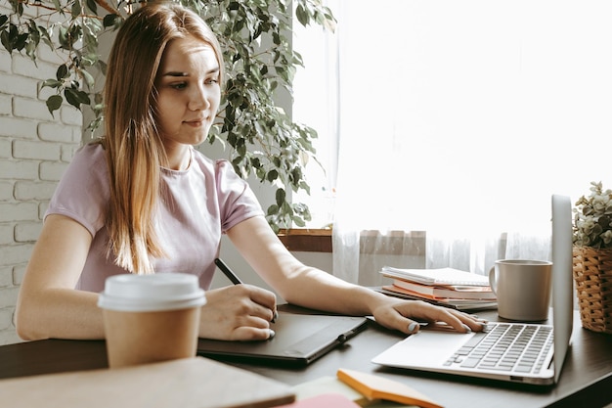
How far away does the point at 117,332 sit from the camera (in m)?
0.44

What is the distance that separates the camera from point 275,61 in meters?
2.06

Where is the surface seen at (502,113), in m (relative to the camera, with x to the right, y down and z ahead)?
(0.69, -0.32, 2.20)

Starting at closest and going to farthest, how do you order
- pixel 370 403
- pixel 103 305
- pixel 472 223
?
pixel 103 305 < pixel 370 403 < pixel 472 223

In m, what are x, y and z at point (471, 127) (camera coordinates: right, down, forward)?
(0.60, -0.28, 2.26)

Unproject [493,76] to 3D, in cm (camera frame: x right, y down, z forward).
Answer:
(67, -45, 221)

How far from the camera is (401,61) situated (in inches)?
94.6

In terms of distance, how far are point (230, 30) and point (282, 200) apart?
586 mm

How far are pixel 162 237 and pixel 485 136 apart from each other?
1.31m

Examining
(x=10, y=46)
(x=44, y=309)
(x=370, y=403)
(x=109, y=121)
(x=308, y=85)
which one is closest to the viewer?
(x=370, y=403)

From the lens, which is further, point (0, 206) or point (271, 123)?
point (0, 206)

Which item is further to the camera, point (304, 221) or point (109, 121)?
point (304, 221)

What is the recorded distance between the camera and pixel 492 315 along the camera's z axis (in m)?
1.19

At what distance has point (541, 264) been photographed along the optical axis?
3.73 ft

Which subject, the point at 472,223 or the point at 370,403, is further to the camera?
the point at 472,223

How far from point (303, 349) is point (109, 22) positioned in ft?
4.53

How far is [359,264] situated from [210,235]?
1080 mm

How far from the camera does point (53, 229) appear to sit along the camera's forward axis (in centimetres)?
118

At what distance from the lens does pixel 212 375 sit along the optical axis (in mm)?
421

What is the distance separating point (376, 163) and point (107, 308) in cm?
208

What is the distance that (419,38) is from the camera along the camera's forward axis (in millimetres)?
2361

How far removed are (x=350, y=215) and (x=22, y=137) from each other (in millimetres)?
1380

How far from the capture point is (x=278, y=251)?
1463mm
